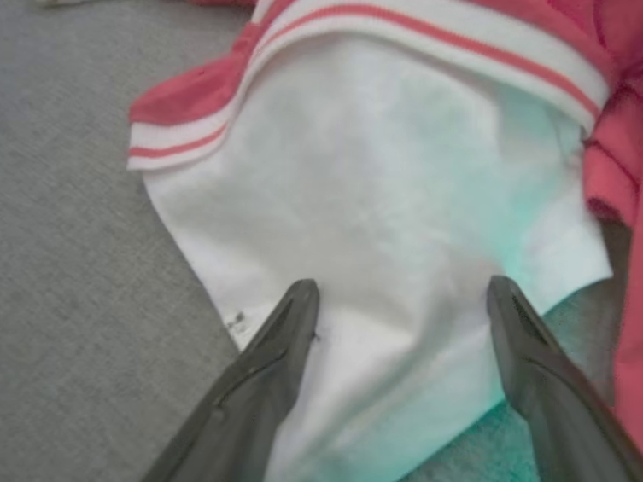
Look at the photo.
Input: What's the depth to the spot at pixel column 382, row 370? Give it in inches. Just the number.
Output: 3.5
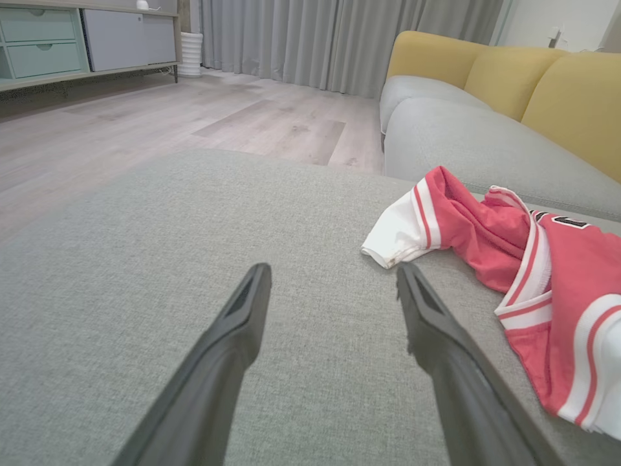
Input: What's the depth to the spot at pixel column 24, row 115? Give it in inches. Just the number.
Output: 64.8
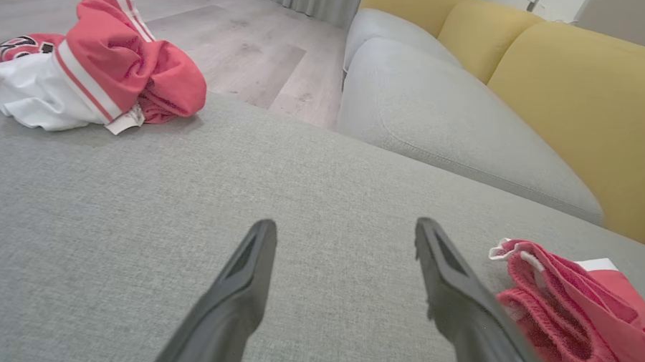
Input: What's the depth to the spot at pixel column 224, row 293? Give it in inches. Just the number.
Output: 3.1
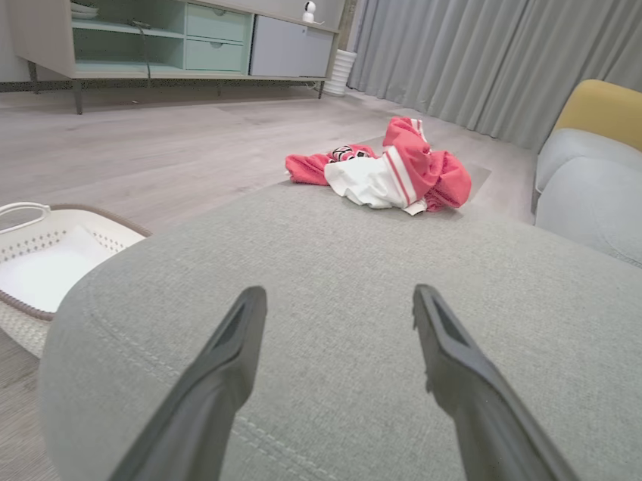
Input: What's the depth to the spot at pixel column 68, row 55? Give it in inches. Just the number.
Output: 56.8
